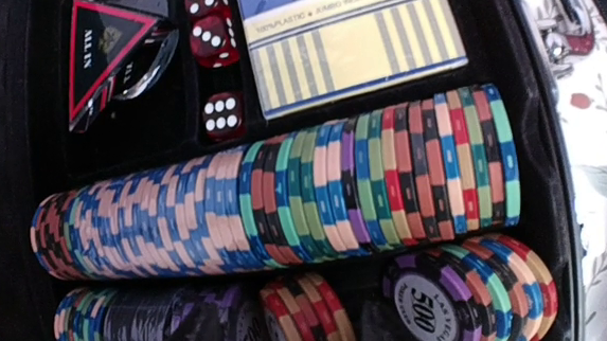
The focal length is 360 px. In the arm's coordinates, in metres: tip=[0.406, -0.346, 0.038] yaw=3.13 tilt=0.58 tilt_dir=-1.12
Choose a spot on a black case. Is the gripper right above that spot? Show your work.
Black case: pixel (153, 131)
Spot straight below the gripper: (294, 316)
Offset right in the picture ≈ -0.072 m
Offset up in the picture ≈ 0.058 m
Picture right, in the arm's axes = (cos(yaw), sin(yaw)) = (cos(3.13), sin(3.13)) = (-1.000, 0.012)
Picture up, in the arm's axes = (-sin(yaw), cos(yaw)) = (-0.012, -1.000)
Move = offset right × picture right + offset up × picture up = -0.072 × (-1.000, 0.012) + 0.058 × (-0.012, -1.000) = (0.071, -0.059) m
Target = tip + move = (0.406, -0.346) + (0.071, -0.059) = (0.477, -0.405) m
Length of the move = √(0.071² + (-0.059)²) = 0.092 m
Lined up (within 0.02 m)? 0.092 ≥ 0.02, so no
